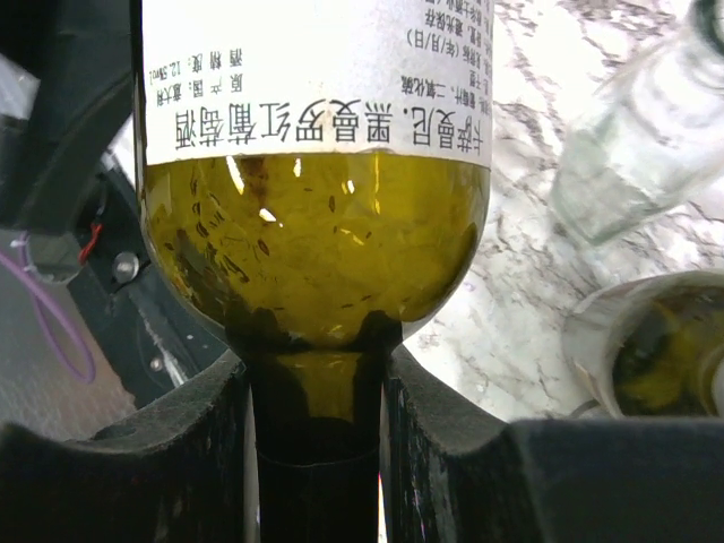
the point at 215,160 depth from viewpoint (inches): 3.0
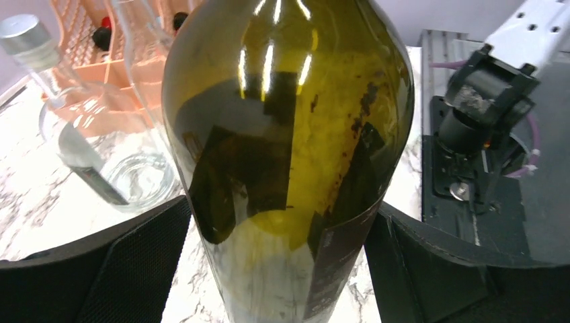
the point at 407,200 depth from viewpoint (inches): 15.4
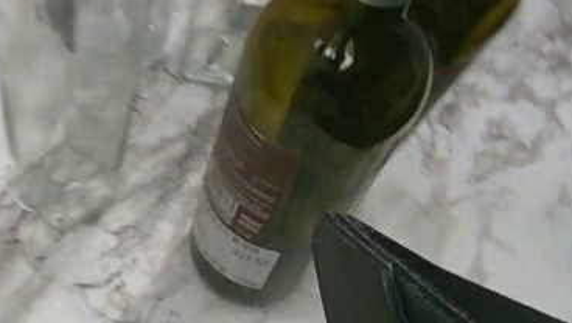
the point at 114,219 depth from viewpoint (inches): 16.1
